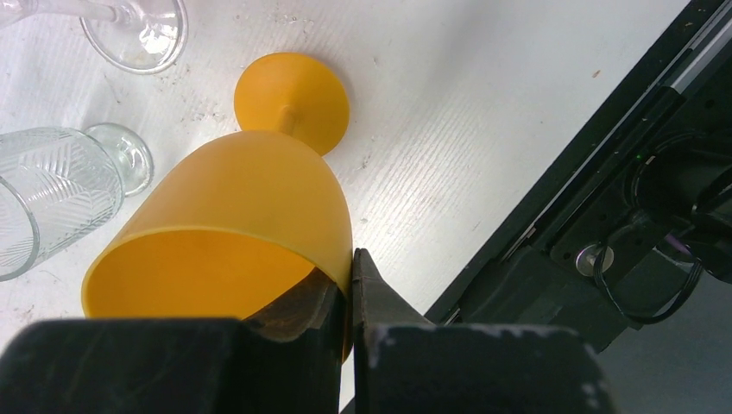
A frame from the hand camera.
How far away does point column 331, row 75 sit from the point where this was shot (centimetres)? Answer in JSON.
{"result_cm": 22.9}
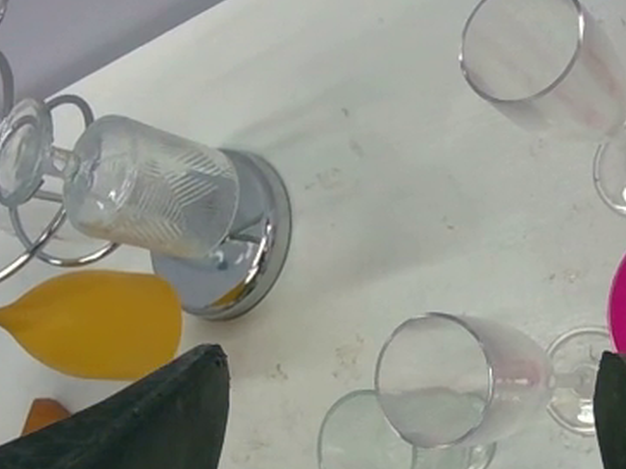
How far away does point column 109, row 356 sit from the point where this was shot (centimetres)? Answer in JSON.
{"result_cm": 53.9}
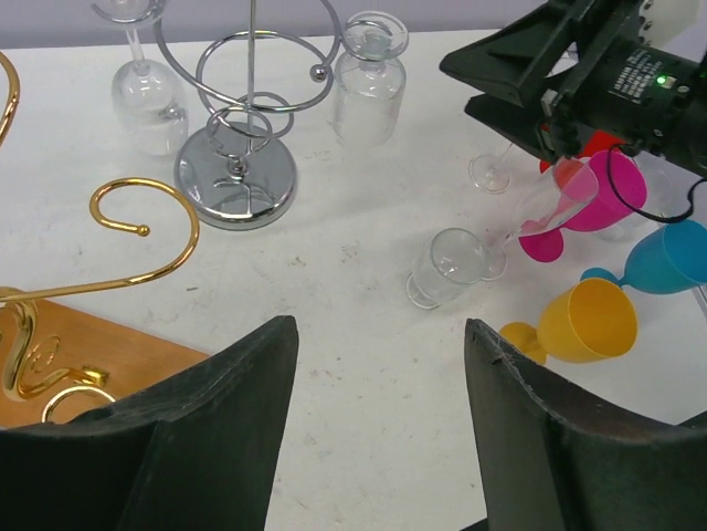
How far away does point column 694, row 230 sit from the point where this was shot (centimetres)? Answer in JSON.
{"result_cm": 53.1}
